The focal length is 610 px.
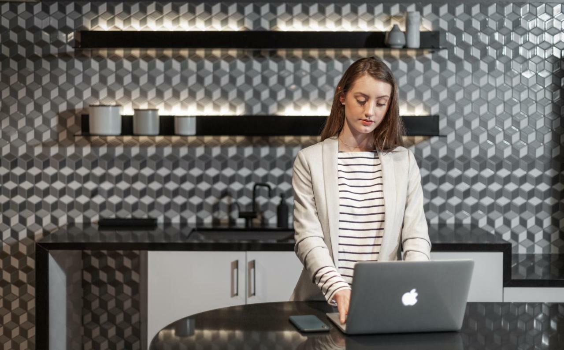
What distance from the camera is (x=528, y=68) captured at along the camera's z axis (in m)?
3.79

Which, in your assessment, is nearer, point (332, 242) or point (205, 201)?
point (332, 242)

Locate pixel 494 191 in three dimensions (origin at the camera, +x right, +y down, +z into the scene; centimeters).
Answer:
(135, 11, 386)

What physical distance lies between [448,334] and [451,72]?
99.3 inches

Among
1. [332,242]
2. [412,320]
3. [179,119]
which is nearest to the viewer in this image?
[412,320]

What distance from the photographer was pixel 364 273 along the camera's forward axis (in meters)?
1.50

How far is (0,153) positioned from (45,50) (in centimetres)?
71

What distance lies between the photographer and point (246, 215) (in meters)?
3.78

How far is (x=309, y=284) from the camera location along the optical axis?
207 centimetres

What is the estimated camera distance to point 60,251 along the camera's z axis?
3383mm

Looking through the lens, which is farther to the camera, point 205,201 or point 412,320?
point 205,201

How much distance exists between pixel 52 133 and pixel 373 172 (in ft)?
8.22

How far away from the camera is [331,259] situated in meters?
1.95

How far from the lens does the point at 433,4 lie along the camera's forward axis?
12.4 ft

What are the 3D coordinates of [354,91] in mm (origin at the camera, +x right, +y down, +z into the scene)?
(234, -269, 1968)

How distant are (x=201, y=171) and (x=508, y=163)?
195 centimetres

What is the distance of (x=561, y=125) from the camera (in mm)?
3818

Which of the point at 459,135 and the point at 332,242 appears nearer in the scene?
the point at 332,242

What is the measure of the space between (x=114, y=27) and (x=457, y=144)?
7.48 feet

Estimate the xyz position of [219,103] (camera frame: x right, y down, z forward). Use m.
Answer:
(-0.39, -0.45, 3.82)

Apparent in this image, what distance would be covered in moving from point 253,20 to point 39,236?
6.30ft

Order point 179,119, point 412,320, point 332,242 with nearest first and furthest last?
point 412,320 < point 332,242 < point 179,119

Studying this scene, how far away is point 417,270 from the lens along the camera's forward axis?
1517 millimetres
